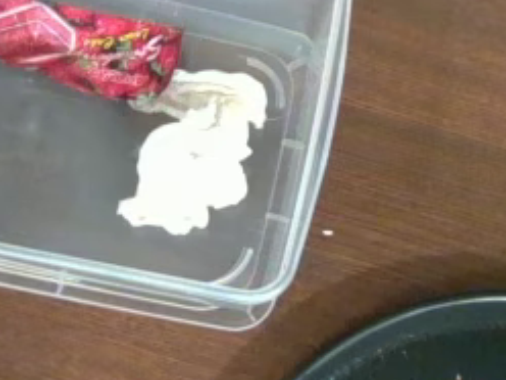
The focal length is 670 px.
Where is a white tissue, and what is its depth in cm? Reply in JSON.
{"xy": [215, 101], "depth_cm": 37.2}
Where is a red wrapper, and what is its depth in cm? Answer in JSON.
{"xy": [111, 56], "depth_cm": 38.1}
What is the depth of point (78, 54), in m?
0.381
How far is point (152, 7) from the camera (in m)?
0.409
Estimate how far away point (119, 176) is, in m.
0.385
